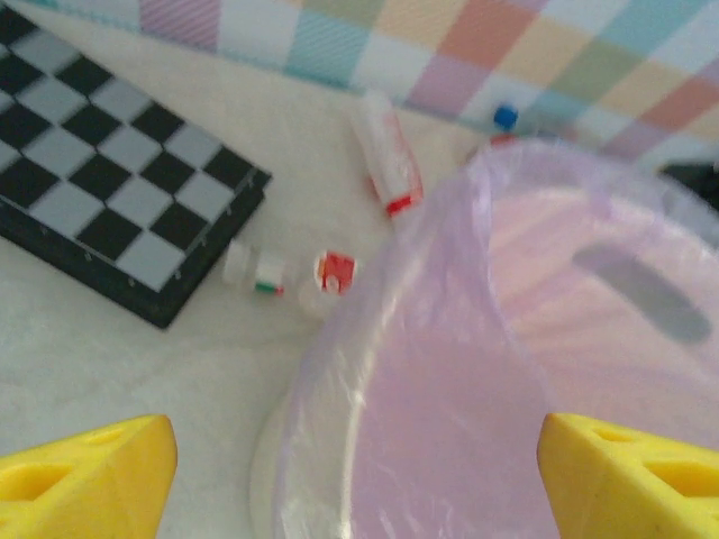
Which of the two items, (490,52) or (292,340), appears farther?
(490,52)

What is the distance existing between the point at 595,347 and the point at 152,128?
0.42 metres

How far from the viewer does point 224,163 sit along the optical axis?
43.4 centimetres

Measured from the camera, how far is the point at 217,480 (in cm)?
36.6

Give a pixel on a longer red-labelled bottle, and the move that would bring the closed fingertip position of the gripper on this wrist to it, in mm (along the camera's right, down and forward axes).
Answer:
(382,157), offset (33, -164, 411)

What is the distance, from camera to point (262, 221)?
47.2cm

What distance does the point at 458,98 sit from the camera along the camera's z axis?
62.8cm

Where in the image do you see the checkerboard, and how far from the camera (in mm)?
[101, 213], 374 mm

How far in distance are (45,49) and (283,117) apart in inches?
9.47

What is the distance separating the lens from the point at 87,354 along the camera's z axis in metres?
0.37

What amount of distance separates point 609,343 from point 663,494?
0.867ft

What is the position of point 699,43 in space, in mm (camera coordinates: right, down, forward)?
(437, -287, 552)

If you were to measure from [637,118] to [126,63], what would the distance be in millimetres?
712

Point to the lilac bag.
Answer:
(428, 381)

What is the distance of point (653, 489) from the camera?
0.201 ft

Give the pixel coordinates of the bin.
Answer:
(482, 168)

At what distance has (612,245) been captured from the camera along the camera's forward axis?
25.9 cm

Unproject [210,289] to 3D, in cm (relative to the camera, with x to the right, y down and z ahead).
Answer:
(-13.7, 1.8, 42.5)

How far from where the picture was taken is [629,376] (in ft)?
0.93

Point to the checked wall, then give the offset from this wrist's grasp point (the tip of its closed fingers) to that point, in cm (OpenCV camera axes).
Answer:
[448, 46], offset (12.0, -31.8, 45.9)

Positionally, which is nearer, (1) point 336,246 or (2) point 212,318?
(2) point 212,318

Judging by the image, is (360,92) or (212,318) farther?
(360,92)
